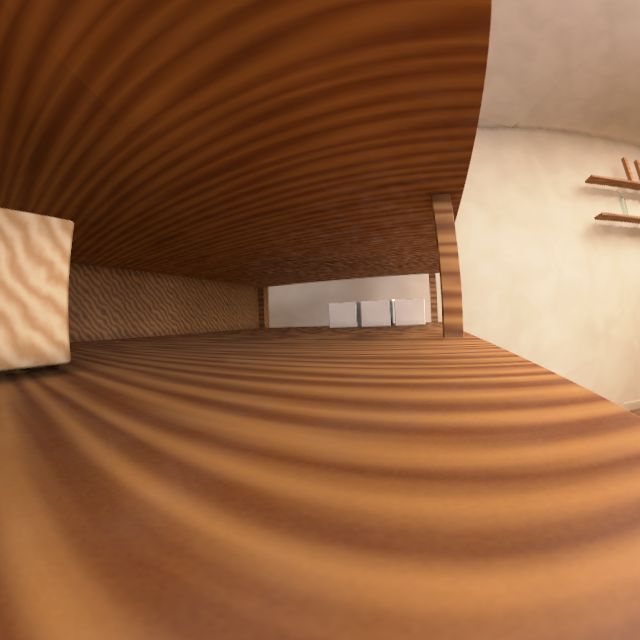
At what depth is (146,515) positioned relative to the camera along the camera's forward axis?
6.1cm

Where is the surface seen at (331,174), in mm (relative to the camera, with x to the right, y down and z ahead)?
(24, -307, 547)

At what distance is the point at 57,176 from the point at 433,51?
2.181 feet

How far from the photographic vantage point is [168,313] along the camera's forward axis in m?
1.527

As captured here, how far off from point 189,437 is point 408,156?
0.556 m

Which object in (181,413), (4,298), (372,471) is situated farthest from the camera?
(4,298)

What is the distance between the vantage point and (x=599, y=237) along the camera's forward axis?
179.3 cm

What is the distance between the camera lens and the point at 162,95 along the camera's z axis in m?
0.251

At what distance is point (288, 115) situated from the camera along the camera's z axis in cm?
34.5

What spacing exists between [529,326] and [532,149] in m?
1.875

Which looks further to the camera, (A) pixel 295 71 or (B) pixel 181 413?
(A) pixel 295 71

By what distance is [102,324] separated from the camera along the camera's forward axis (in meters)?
1.106

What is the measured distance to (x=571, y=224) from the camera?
1.922 meters

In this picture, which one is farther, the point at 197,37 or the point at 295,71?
the point at 295,71

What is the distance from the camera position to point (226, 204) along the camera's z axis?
26.09 inches

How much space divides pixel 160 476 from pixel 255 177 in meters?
0.583

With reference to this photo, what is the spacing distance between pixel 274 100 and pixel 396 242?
0.899 m

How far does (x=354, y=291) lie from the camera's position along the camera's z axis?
277.0 centimetres

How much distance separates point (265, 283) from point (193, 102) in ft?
6.524

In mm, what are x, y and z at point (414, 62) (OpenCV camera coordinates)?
(114, -310, 229)

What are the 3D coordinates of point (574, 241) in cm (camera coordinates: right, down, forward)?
(249.9, -77.1, 192.3)

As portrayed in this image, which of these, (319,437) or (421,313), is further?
(421,313)

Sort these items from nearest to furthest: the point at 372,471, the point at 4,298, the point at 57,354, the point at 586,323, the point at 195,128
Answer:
the point at 372,471 → the point at 4,298 → the point at 57,354 → the point at 195,128 → the point at 586,323
